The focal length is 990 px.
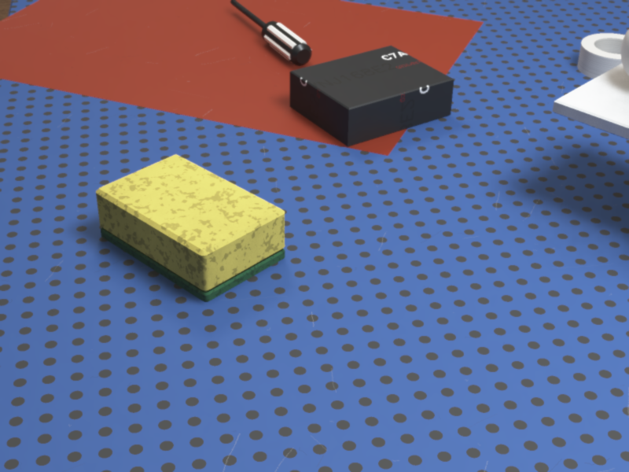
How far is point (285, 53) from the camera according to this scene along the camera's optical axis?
0.746 m

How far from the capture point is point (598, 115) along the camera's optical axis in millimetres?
530

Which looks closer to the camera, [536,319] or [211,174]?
[536,319]

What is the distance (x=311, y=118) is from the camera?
669 mm

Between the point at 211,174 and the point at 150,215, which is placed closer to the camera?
the point at 150,215

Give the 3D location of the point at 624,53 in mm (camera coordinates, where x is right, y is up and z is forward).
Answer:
(172, 101, 547)

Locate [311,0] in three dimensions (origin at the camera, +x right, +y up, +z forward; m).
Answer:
(-0.002, 0.208, 0.871)

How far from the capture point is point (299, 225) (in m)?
0.563

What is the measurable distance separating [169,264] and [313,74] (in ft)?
0.711

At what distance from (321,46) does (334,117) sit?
15.9 centimetres

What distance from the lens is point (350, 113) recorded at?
62.9 cm

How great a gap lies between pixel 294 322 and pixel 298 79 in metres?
0.233

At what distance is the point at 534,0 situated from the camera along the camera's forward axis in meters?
0.879

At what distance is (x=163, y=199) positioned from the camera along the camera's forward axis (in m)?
0.524

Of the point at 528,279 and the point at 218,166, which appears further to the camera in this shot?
the point at 218,166

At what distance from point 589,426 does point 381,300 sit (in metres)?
0.124

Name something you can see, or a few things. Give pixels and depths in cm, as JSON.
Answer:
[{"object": "box", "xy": [370, 94], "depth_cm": 64.4}, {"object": "screwdriver", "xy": [281, 38], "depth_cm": 75.4}]

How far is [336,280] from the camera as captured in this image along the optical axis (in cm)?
51.8
